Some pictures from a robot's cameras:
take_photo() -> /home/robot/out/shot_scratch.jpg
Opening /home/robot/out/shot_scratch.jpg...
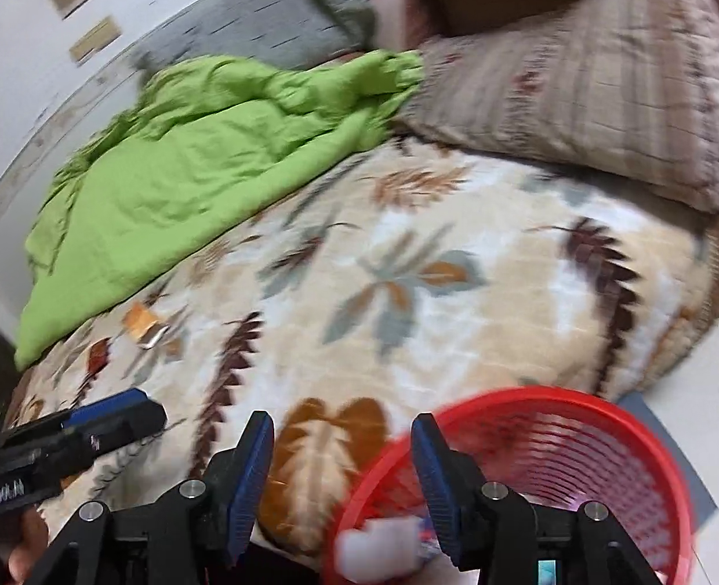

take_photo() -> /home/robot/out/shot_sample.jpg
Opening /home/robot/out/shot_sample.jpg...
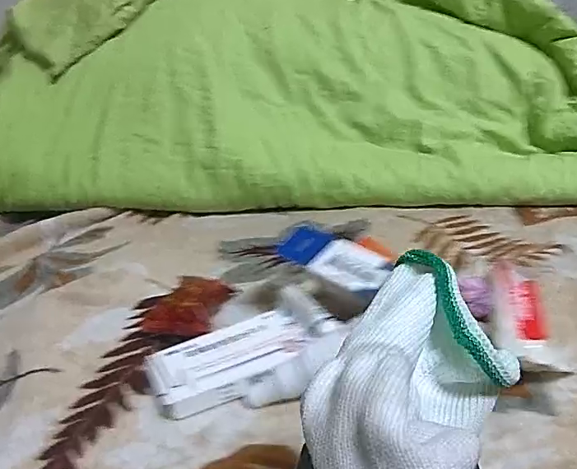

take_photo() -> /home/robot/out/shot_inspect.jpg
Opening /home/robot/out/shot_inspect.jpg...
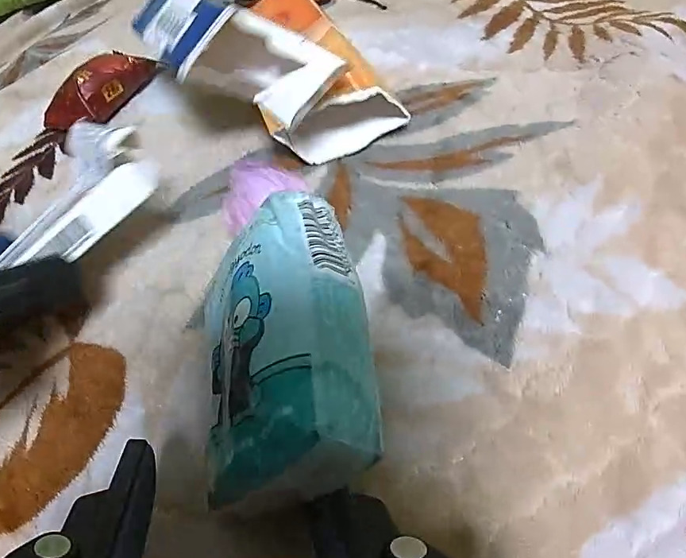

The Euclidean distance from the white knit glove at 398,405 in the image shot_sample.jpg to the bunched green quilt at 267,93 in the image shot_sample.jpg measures 0.555m.
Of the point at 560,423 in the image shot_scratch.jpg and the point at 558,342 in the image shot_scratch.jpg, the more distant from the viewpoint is the point at 558,342 in the image shot_scratch.jpg.
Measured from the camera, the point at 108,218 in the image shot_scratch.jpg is 0.681m away.
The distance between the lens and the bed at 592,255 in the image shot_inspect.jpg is 0.145m.
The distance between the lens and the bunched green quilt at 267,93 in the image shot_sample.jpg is 0.611m.
